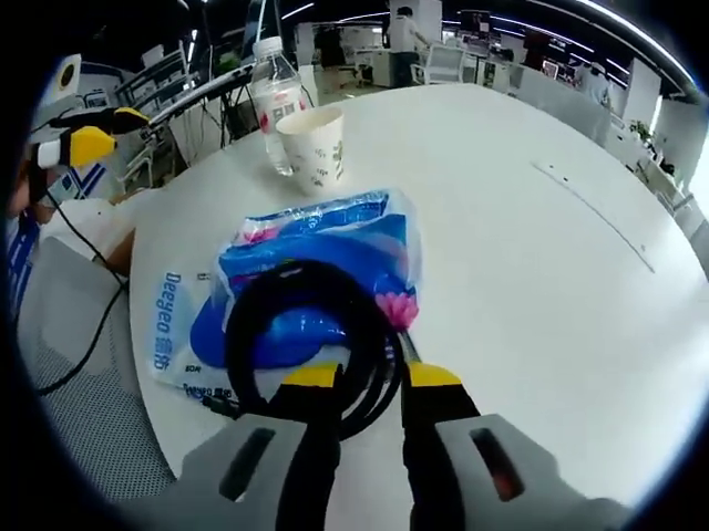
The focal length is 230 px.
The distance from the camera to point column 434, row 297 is 6.4 in.
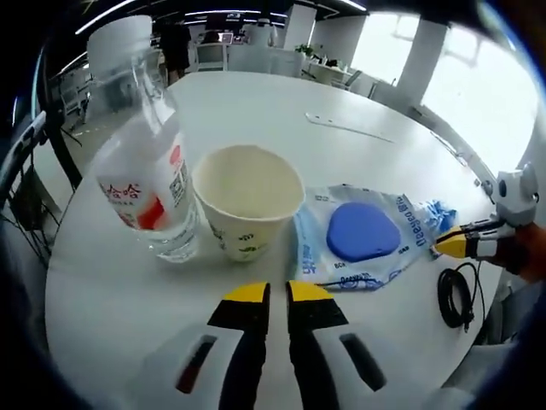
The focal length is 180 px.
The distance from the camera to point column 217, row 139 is 10.7 in.
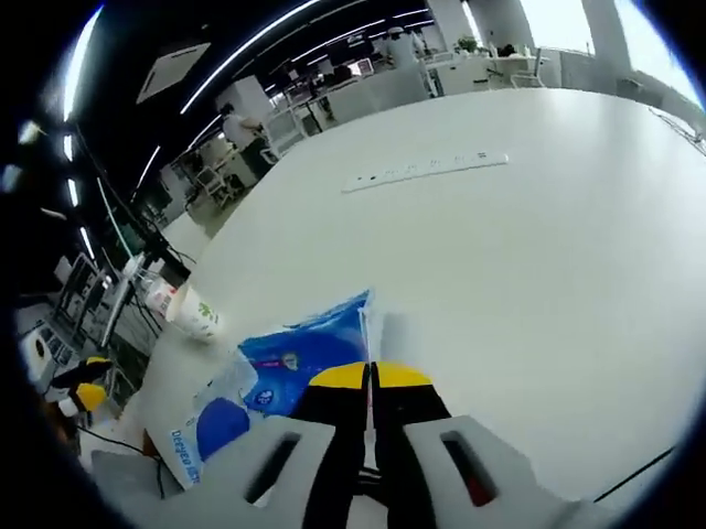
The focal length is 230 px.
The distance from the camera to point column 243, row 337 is 10.7 in.
